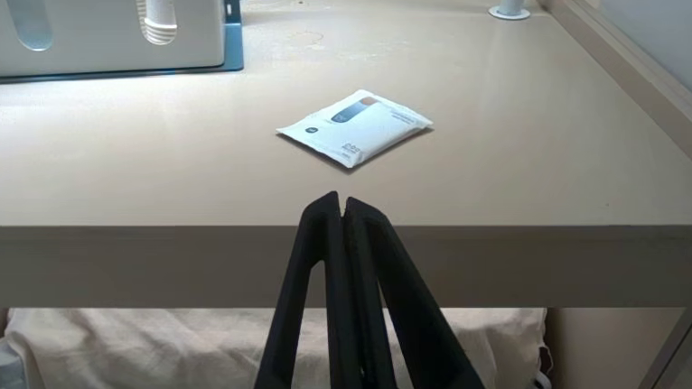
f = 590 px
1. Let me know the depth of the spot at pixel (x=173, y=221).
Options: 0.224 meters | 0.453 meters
0.453 meters
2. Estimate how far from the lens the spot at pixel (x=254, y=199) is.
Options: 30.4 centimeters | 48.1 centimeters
48.1 centimeters
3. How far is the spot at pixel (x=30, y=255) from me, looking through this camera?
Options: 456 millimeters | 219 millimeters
456 millimeters
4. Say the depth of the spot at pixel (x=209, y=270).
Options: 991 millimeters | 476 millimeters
476 millimeters
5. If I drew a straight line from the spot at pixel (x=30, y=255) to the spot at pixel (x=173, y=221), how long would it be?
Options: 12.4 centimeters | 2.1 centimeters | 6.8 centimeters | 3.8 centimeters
12.4 centimeters
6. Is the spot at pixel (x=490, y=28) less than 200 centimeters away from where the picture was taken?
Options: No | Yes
Yes
